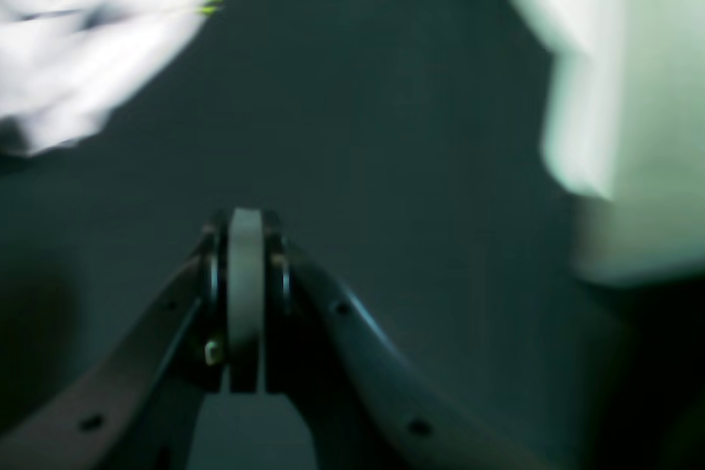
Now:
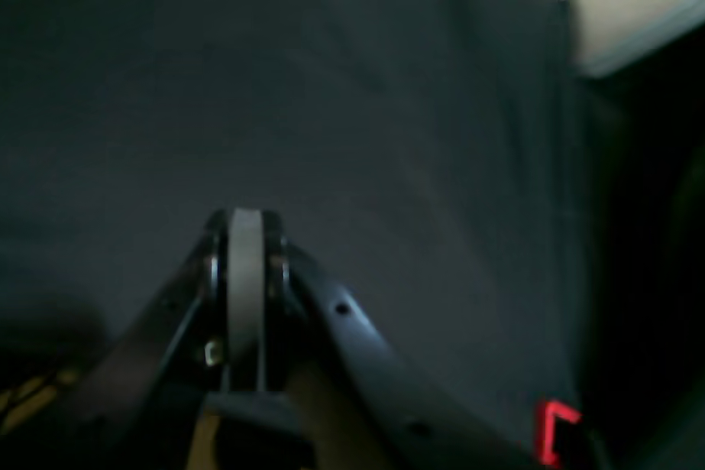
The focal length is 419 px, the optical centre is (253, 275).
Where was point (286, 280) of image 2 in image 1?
on the gripper
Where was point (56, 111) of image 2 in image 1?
out of view
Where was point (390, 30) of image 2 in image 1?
[375, 249]
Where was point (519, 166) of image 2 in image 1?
[497, 392]
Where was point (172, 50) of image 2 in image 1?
[136, 294]
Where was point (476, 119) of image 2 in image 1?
[456, 341]
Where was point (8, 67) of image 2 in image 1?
out of view
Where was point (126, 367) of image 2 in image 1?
on the gripper
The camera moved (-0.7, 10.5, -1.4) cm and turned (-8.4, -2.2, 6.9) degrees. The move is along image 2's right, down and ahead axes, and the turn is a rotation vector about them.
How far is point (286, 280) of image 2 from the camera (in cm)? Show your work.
Match in image 1: it moves with the camera, so can't triangulate
Depth by eye ≈ 8.8 cm
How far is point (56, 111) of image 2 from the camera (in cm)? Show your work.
Match in image 1: out of view, so can't triangulate
Depth by eye ≈ 18.8 cm
